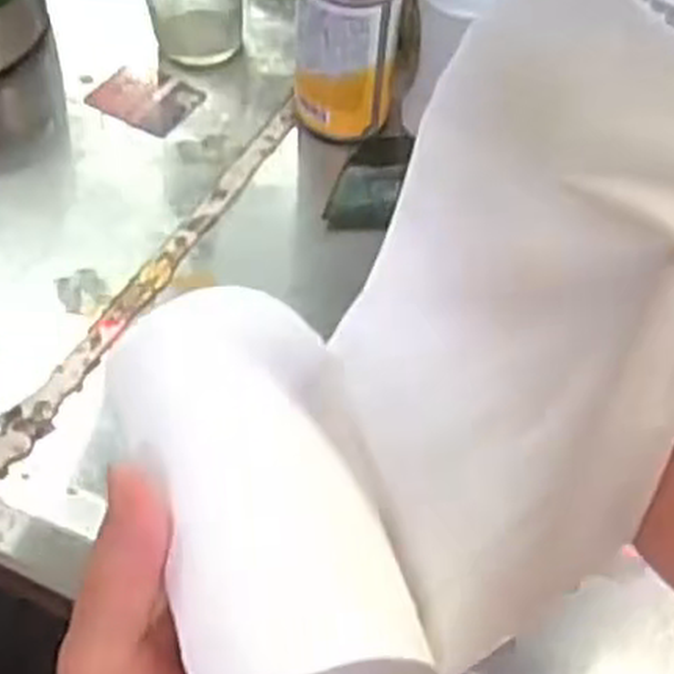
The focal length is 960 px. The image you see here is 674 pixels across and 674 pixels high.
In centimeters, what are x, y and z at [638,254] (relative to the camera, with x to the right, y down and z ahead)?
(7.3, -1.9, 23.2)

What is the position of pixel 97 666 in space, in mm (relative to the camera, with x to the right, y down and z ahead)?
(-66, 91, 259)

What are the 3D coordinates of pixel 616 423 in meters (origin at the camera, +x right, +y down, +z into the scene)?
(0.073, 0.023, 0.243)

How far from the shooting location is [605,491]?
24.7 cm

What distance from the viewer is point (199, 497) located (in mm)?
268

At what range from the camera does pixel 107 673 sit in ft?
0.851

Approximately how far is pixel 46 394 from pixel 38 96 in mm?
247

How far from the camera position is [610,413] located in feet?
0.796

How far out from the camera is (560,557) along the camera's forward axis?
0.252 m

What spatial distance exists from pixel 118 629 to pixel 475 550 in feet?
0.337

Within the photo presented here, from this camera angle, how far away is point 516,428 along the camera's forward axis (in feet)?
0.860

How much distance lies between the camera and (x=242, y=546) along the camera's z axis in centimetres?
26.6

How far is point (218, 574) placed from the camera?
0.262 m

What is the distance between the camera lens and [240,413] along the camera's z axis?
276 millimetres
